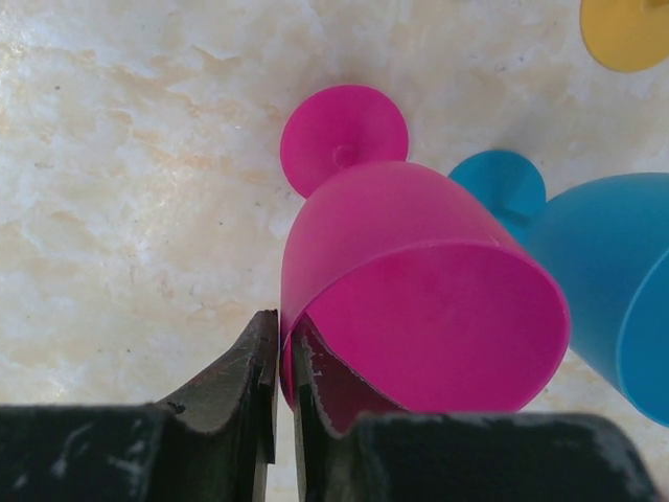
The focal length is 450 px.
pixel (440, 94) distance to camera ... 277 mm
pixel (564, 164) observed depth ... 306 mm
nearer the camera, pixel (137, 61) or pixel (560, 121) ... Pixel (137, 61)
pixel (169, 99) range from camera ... 249 mm
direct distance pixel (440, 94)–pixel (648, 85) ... 135 mm
